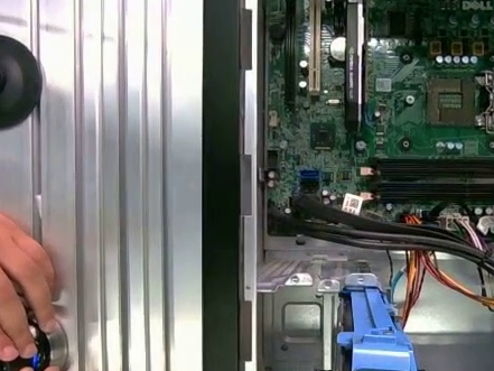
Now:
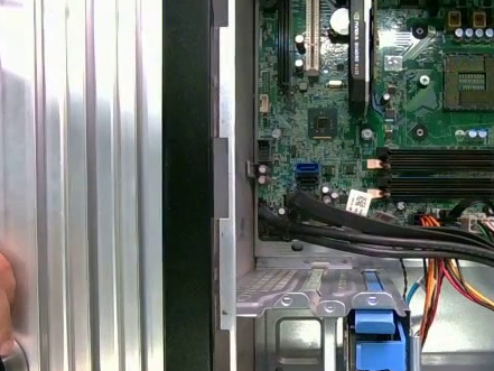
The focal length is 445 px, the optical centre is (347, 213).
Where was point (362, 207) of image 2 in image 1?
[355, 208]
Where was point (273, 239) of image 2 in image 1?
[281, 234]
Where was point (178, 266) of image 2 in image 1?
[213, 251]
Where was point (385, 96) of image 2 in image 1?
[376, 114]
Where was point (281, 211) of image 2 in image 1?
[287, 210]
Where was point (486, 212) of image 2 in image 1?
[461, 212]
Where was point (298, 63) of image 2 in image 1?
[302, 84]
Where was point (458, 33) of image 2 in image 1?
[439, 59]
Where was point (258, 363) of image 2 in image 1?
[266, 341]
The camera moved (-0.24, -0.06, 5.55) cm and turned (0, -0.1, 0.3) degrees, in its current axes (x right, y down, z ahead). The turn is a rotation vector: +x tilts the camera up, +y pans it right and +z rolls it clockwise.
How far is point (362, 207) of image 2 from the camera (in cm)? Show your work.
Match in image 1: (355, 208)
Lens distortion: small
With the camera's turn undone = (355, 208) rotated by (0, 0.1, -0.3) degrees = (356, 208)
Parallax in x = 356 - 362 = -6 px, too small to triangulate
Estimated depth ≈ 25.8 cm
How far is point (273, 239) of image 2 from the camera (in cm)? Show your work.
Match in image 1: (281, 234)
Lens distortion: small
With the camera's turn undone = (281, 234) rotated by (0, 0.1, -0.3) degrees = (282, 234)
Parallax in x = 282 - 273 = 9 px, too small to triangulate
Estimated depth ≈ 32.5 cm
